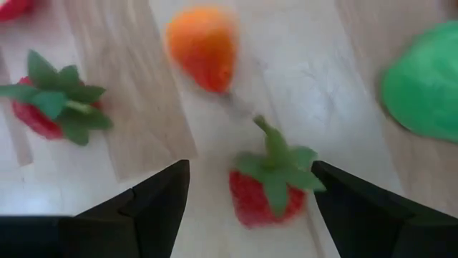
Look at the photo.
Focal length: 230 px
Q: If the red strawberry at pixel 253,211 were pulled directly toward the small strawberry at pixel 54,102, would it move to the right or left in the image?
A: left
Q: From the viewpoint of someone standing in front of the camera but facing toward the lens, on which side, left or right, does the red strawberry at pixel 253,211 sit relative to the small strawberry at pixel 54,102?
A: left
